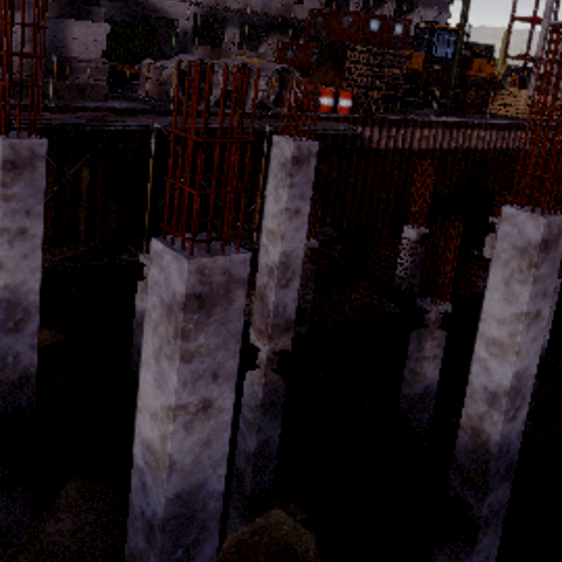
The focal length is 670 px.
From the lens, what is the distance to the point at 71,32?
2079 centimetres

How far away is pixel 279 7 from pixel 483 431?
45.8 meters

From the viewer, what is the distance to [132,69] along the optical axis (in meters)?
37.2

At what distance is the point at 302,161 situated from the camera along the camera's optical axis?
12.0m

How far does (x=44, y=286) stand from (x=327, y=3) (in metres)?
53.7

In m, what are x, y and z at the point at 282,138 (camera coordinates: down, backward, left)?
(-2.68, -11.97, -0.02)

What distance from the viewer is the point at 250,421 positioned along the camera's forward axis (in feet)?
45.6

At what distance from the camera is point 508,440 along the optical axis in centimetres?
940

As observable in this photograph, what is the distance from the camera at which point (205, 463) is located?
19.7 feet

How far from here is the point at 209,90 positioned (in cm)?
528

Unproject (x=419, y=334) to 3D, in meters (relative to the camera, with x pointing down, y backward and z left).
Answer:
(1.16, -16.67, -3.39)

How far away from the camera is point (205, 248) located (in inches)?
214

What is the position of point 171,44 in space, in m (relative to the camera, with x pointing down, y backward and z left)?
(-17.29, -46.22, 7.92)

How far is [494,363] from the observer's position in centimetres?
906
